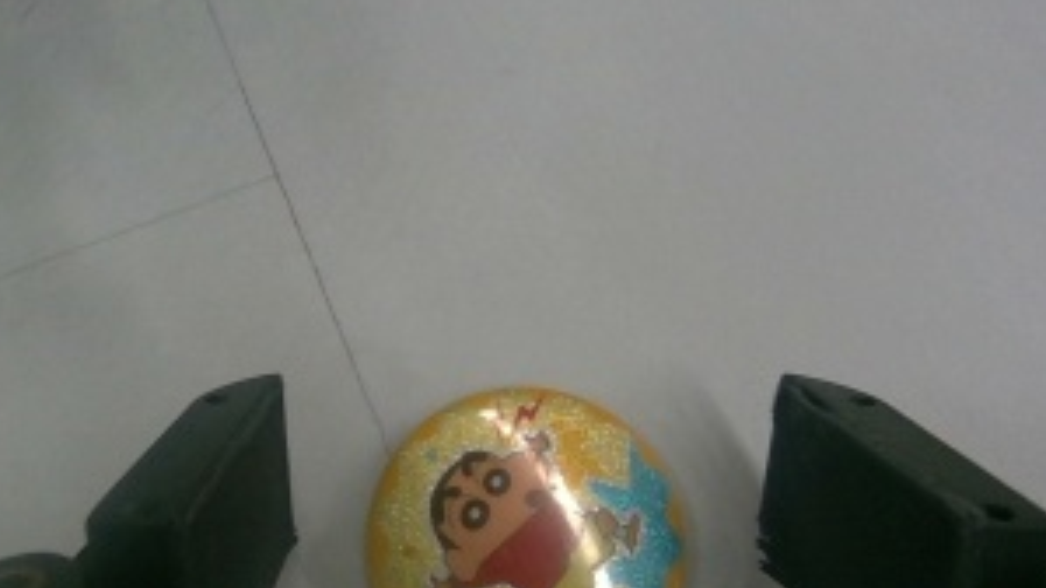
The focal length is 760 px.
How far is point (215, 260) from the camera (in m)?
0.129
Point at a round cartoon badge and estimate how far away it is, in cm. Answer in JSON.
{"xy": [526, 516], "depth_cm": 10.3}
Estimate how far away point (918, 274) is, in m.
0.121
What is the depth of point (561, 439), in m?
0.107
